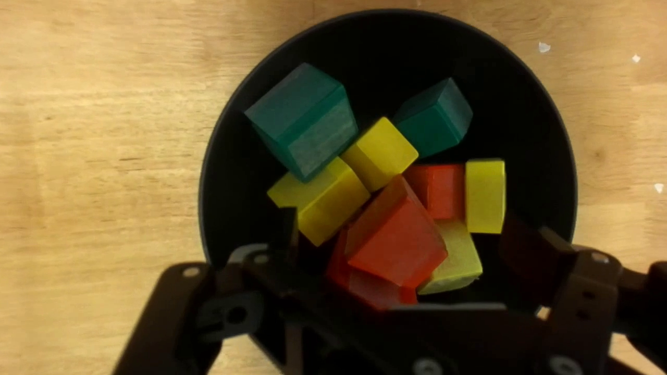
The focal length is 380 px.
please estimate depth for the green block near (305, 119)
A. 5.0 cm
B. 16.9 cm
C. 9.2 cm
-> B
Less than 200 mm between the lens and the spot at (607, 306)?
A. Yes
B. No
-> A
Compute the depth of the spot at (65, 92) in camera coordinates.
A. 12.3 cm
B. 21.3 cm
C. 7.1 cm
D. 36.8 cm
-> B
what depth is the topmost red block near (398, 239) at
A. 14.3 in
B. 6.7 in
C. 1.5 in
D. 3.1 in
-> B
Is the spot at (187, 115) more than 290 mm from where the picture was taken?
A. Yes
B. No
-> B
